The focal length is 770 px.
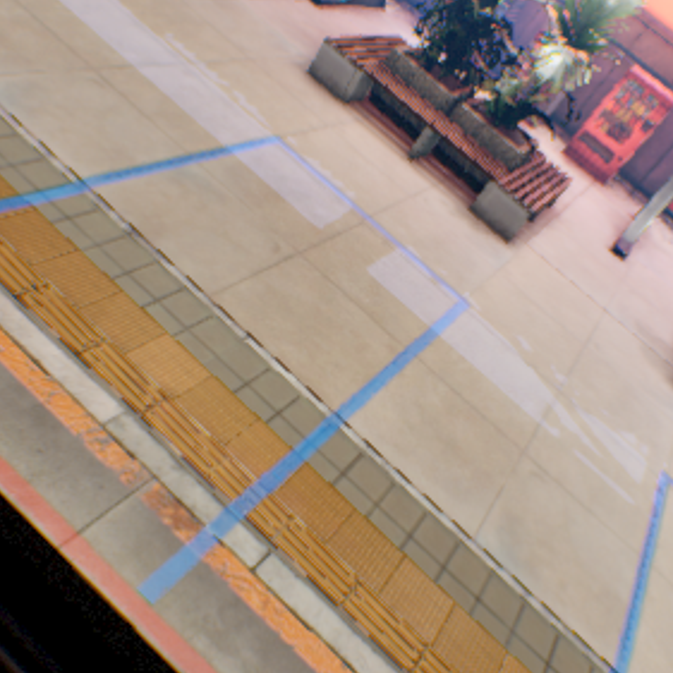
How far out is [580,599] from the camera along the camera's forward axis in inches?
249

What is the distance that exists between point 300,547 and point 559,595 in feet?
7.82

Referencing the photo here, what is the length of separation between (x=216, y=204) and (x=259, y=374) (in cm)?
222

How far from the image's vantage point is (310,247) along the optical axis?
803cm

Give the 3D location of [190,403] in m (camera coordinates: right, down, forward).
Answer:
(-1.07, 0.50, 5.67)

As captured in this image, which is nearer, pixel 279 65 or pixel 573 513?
pixel 573 513

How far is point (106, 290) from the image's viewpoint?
6.05 metres

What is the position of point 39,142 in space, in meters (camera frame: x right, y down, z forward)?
(-2.64, -1.73, 6.94)

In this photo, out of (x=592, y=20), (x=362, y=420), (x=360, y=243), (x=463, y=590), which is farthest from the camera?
(x=592, y=20)

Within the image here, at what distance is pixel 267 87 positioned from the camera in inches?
408

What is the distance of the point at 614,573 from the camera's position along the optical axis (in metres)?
6.80

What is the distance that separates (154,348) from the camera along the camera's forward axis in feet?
19.3

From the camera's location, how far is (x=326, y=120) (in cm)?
1063

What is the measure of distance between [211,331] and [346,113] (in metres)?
5.91

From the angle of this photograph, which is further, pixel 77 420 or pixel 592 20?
pixel 592 20

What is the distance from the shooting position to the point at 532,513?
680cm

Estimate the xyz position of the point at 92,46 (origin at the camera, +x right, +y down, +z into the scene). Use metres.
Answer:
(-2.71, -3.22, 8.64)

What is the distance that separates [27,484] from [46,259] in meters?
2.04

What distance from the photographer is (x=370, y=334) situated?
24.5ft

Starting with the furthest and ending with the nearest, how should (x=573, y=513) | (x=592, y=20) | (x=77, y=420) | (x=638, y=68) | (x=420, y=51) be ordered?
(x=638, y=68) → (x=420, y=51) → (x=592, y=20) → (x=573, y=513) → (x=77, y=420)

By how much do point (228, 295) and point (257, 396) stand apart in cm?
111

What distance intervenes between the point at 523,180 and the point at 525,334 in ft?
10.1

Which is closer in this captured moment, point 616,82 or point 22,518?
point 22,518
